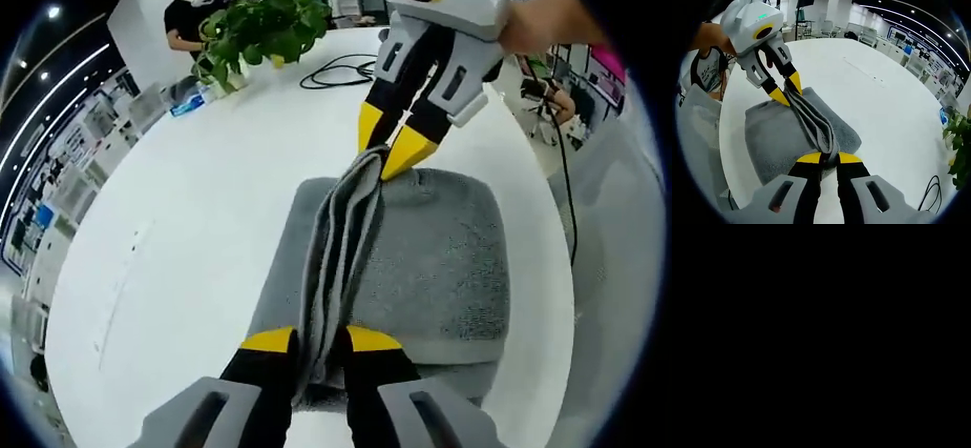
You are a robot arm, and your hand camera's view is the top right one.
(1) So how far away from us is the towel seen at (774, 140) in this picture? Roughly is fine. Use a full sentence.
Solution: The towel seen at (774, 140) appears at a camera distance of 14 centimeters.
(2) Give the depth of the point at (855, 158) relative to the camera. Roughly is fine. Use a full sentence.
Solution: The point at (855, 158) appears at a camera distance of 9 centimeters.
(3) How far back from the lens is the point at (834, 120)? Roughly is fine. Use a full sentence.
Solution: The photo places the point at (834, 120) at a depth of 18 centimeters.
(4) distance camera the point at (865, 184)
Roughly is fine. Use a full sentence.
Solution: The distance from the camera to the point at (865, 184) is 5 centimeters.
